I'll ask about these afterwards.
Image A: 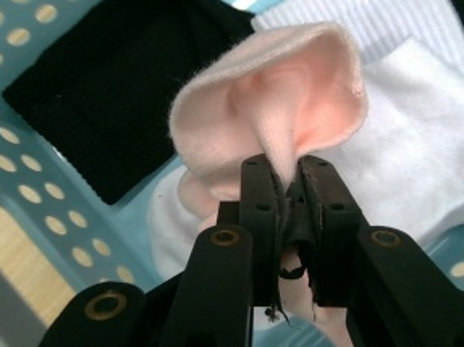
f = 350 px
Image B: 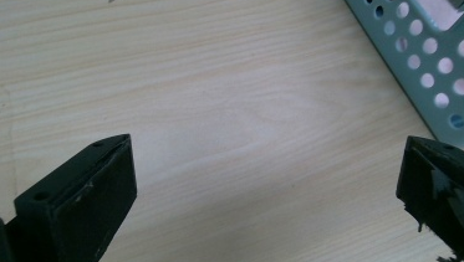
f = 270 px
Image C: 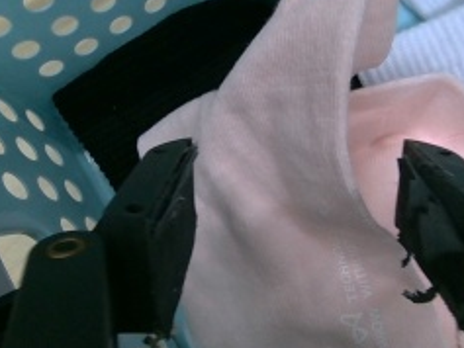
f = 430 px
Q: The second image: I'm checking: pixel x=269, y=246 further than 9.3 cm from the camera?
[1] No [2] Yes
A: 2
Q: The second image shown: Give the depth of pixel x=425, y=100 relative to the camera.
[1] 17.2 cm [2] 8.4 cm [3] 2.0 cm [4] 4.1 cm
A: 1
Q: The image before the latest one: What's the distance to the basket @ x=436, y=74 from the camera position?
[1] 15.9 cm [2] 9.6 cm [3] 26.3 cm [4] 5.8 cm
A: 1
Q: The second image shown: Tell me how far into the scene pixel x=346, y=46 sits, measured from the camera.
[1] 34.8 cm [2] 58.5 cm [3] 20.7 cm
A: 3
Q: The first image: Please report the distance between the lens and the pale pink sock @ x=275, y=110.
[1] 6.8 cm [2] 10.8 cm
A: 2
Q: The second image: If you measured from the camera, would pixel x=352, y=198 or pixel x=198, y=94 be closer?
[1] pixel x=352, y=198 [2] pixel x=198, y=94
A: 1
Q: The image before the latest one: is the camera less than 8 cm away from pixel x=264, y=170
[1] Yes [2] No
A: 2
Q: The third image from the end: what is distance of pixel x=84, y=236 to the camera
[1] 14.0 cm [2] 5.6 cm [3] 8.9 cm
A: 1
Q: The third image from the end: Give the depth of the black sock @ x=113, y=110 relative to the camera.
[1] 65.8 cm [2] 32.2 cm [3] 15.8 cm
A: 3
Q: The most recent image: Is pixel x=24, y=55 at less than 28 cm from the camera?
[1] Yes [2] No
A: 1
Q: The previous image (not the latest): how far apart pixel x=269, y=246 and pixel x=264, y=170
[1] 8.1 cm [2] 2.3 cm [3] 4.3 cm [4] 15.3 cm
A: 3
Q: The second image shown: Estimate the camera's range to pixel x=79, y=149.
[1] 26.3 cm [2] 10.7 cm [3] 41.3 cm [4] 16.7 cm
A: 4
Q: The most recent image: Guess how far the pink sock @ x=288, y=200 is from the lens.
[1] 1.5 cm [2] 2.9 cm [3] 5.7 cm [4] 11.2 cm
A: 4
